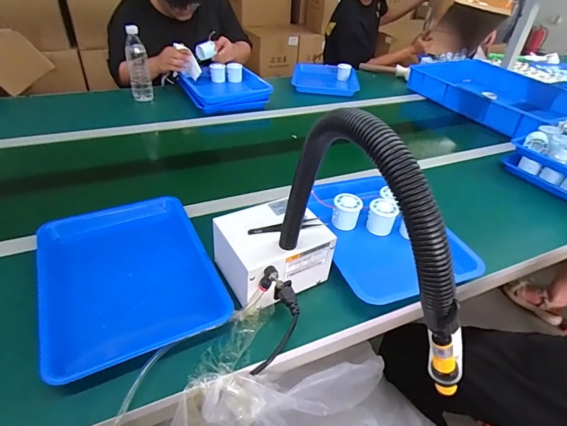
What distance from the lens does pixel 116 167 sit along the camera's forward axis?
3.121 feet

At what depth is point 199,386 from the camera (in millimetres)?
471

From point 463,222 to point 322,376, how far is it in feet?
2.504

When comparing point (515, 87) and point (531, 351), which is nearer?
point (531, 351)

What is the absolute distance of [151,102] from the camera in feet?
3.952

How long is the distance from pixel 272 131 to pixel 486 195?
27.85 inches

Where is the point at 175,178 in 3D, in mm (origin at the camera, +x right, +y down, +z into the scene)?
(-340, -108, 1132)

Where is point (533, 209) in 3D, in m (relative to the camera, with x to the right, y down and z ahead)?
(0.698, -0.010, 1.006)

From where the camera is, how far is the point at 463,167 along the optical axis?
1.035m

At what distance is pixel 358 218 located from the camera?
2.437 feet

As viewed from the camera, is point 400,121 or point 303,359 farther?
point 400,121

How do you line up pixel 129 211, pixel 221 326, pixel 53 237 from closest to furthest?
pixel 221 326
pixel 53 237
pixel 129 211

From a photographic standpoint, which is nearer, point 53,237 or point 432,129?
point 53,237

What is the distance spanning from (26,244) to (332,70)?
1282 millimetres

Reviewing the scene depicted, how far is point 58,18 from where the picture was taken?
6.671 ft

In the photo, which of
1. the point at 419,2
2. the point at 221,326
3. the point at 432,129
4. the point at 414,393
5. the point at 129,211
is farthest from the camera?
the point at 419,2

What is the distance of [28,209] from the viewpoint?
835 mm

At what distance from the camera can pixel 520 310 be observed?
1548mm

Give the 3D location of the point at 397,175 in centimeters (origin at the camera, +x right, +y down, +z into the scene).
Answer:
(8.8, -2.9, 27.9)

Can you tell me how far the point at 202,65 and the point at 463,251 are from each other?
1.096m

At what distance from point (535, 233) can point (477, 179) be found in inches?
8.55

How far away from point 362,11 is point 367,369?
5.244ft

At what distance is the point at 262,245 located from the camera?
54.0 cm
